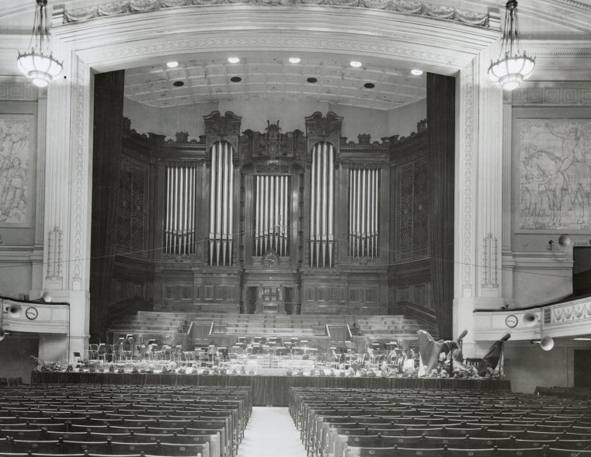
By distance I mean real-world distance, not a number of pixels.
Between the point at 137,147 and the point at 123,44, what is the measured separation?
5.14m

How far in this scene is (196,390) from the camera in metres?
10.9

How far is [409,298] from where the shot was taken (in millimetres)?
22793

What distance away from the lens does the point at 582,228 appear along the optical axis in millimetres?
18461

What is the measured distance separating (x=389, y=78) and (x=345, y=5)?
493cm

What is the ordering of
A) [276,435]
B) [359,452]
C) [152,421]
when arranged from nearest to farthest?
1. [359,452]
2. [152,421]
3. [276,435]

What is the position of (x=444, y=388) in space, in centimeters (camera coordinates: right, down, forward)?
(295, 318, 1436)

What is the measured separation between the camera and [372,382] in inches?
564

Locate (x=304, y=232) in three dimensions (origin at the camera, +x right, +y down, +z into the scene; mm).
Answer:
(281, 131, 24165)

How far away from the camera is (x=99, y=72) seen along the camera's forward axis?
750 inches

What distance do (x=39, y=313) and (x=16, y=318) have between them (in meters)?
0.57

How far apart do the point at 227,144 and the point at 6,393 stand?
603 inches

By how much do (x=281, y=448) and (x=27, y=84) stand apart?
1330 centimetres

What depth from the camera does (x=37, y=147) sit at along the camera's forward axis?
59.3 feet

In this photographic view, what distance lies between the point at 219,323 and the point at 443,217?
23.6 feet

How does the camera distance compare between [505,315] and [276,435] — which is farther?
[505,315]

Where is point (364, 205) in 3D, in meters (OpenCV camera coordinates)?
(2.31, -0.76, 24.02)

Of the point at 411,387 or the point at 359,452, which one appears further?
the point at 411,387

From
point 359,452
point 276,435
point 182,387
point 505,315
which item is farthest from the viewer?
point 505,315

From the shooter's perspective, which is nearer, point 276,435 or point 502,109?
point 276,435

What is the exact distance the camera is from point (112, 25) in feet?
59.5

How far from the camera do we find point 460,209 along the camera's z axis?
18.5 meters

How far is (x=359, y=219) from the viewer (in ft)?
78.6
